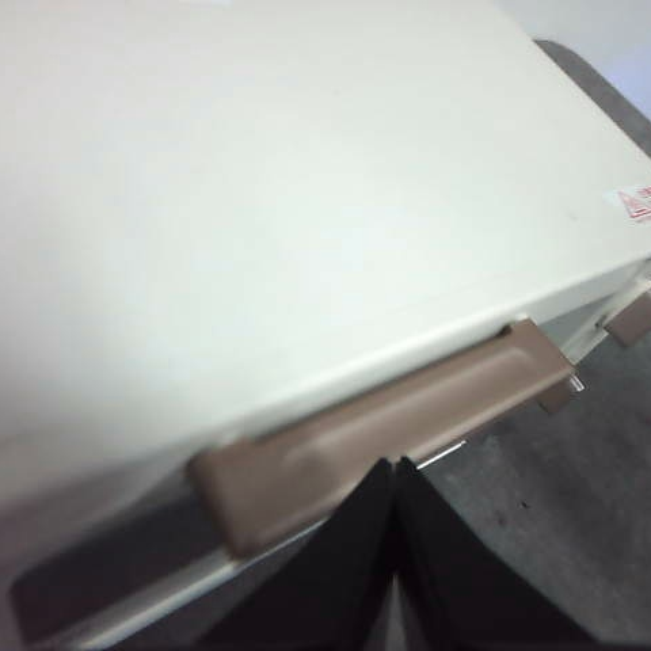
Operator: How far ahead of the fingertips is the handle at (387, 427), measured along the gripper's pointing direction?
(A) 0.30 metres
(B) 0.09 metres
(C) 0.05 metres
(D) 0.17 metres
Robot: (C) 0.05 metres
